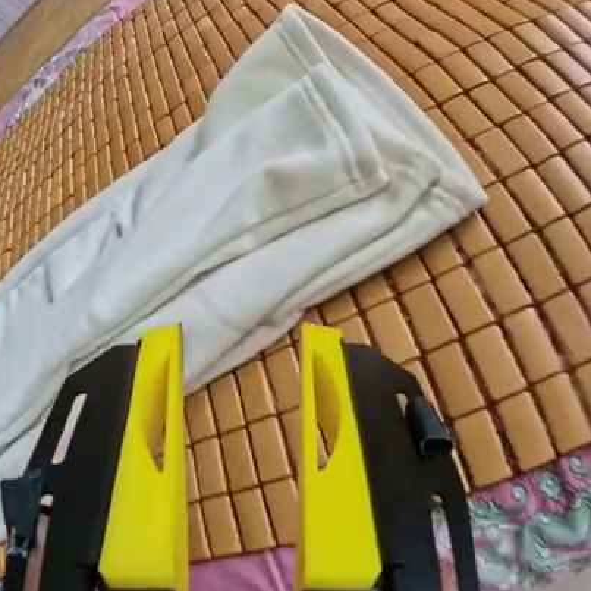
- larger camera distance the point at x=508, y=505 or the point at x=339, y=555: the point at x=508, y=505
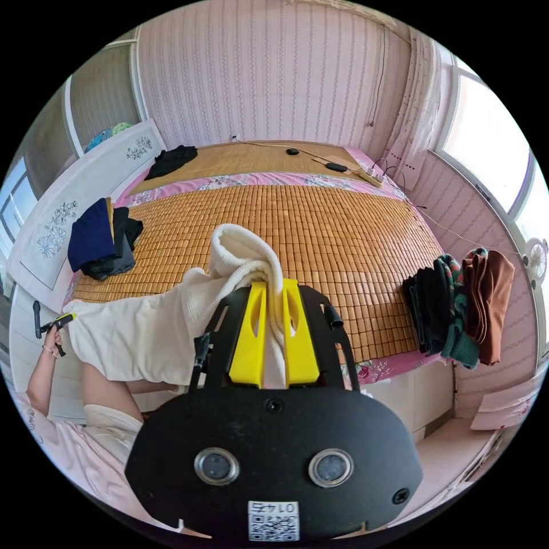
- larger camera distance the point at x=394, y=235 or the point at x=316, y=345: the point at x=394, y=235
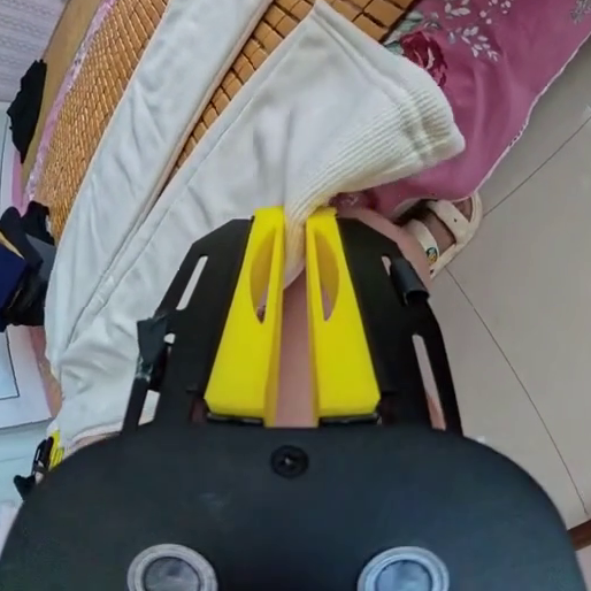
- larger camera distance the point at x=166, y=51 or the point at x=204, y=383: the point at x=166, y=51
